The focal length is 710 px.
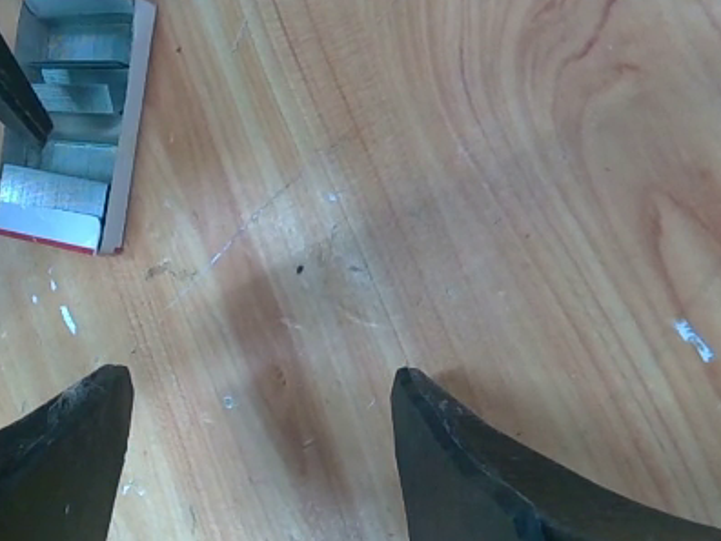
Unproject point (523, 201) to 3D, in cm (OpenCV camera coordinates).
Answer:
(3.4, -1.4, 15.4)

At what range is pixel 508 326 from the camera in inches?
6.07

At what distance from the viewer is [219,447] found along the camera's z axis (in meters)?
0.175

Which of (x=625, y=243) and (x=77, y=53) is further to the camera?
(x=77, y=53)

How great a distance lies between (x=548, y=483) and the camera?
89 mm

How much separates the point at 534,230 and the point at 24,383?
0.476ft

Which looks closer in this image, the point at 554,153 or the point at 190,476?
the point at 554,153

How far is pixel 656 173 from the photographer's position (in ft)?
0.480

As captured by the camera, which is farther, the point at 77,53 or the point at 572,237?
the point at 77,53

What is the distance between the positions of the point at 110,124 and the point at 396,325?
8.9cm

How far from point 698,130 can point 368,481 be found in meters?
0.100

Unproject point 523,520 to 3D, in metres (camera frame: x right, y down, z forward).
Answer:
(0.017, 0.026, 0.075)

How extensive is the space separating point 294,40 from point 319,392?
3.32 inches

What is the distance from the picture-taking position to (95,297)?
0.187m

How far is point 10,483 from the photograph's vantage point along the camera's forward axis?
0.270ft

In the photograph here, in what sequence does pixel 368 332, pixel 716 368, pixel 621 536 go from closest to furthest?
pixel 621 536 < pixel 716 368 < pixel 368 332

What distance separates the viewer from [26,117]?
0.514 ft

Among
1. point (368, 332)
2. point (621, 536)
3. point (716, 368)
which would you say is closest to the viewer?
point (621, 536)

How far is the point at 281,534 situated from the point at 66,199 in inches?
3.99

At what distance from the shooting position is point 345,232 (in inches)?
6.53

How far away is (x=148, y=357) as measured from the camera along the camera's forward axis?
182mm

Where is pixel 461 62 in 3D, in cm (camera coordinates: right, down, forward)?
(2.2, -4.5, 15.8)

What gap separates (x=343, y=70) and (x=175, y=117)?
46mm
